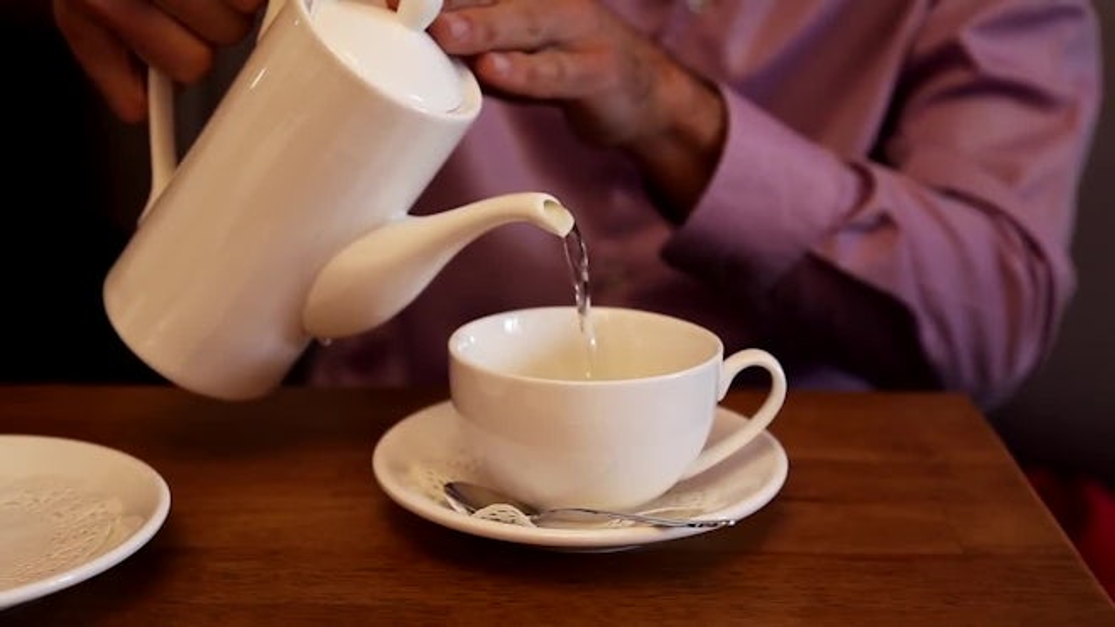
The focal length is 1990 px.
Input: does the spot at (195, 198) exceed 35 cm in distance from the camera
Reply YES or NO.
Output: YES
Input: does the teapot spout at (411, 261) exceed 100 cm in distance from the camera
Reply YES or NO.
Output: NO
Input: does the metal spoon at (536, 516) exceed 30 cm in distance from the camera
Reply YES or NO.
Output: YES
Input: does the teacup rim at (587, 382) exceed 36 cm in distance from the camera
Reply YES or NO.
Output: YES
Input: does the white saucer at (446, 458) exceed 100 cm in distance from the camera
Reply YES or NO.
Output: NO
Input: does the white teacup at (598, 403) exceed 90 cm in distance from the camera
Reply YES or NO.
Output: NO
